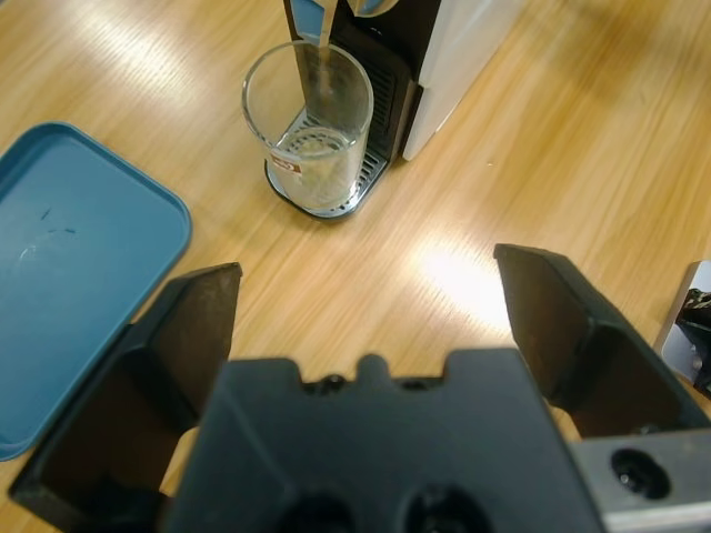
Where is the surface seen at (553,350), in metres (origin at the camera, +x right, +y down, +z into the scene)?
(0.050, 0.016, 0.086)

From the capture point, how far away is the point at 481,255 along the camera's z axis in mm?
289

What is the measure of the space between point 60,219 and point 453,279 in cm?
32.6

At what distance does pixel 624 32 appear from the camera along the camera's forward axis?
13.36 inches

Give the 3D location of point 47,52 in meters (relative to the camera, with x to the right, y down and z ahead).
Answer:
(-0.287, -0.214, 0.284)

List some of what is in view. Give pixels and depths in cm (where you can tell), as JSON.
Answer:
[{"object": "blue tray", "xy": [67, 255], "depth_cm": 25.8}, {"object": "white coffee machine", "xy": [456, 57]}, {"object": "little pale coffee", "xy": [313, 156]}, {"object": "small clear glass tumbler", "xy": [308, 123]}]

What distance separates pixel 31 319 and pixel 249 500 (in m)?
0.319

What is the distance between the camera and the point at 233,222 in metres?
0.275

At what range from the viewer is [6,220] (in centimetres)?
25.8

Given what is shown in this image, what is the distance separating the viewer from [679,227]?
1.011 ft

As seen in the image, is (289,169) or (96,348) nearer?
(289,169)

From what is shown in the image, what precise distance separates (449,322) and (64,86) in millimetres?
394

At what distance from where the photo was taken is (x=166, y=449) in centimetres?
8.0

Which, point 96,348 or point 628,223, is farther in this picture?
point 628,223

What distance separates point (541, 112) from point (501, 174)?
0.080 meters

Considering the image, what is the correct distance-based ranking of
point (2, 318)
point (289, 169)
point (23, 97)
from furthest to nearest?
point (23, 97), point (2, 318), point (289, 169)

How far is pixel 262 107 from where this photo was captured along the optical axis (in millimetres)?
204

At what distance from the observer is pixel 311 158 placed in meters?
0.178
